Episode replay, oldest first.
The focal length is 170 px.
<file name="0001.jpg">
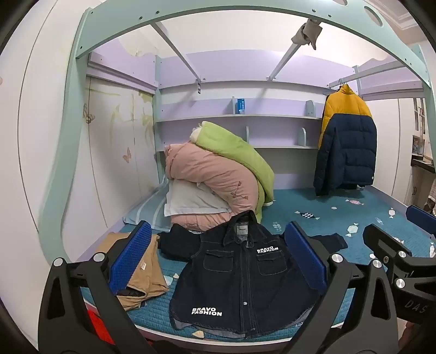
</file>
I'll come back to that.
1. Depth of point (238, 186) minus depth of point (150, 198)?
That's about -8.8 inches.
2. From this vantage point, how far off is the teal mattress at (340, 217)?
Close to 32.1 inches.
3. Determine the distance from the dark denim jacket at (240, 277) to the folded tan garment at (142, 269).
Straight line: 13.4 inches.
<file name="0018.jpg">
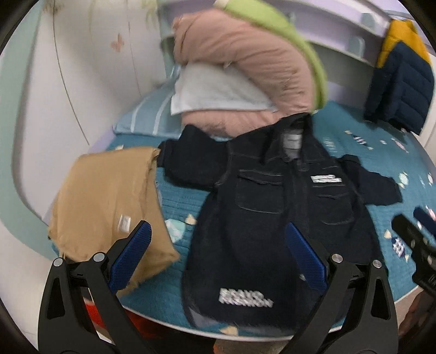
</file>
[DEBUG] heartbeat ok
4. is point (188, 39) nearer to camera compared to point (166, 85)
Yes.
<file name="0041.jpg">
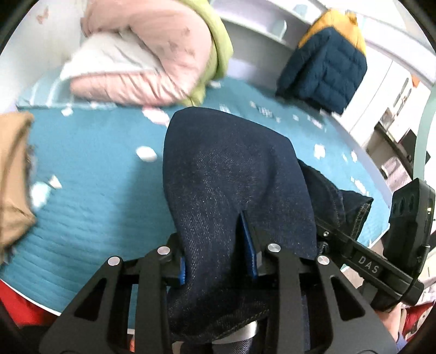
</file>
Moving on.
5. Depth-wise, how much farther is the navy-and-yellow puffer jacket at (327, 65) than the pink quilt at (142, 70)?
About 10.9 inches further away.
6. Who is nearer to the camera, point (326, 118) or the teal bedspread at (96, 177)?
That would be the teal bedspread at (96, 177).
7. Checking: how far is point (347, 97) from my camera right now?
Its depth is about 29.8 inches.
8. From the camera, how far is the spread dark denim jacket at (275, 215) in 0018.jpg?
The spread dark denim jacket at (275, 215) in 0018.jpg sits about 14.3 inches away.
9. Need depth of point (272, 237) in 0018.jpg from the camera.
It's roughly 12.9 inches from the lens.
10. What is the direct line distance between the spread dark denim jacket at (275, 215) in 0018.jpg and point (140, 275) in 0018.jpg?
Roughly 12.2 inches in a straight line.
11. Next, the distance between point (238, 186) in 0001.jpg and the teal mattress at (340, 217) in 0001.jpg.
Roughly 27.6 inches.
